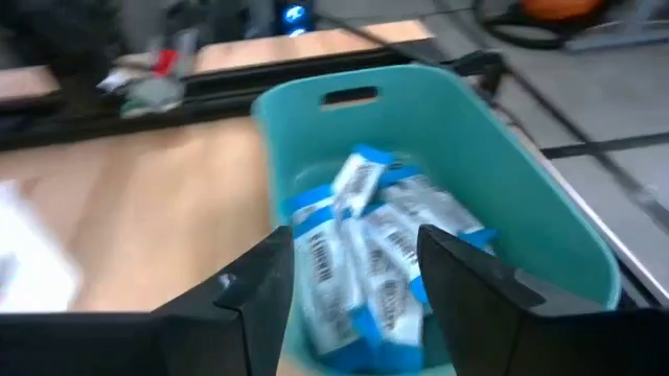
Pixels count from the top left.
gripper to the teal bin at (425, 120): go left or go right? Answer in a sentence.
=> To reach the teal bin at (425, 120), the hand has to go right.
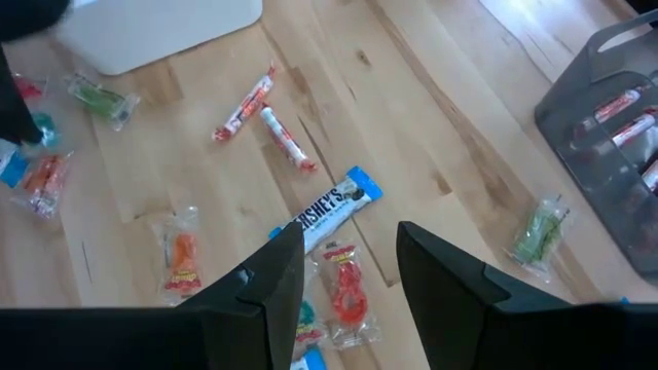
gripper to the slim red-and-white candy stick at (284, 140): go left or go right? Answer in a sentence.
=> To reach the slim red-and-white candy stick at (284, 140), the hand has to go left.
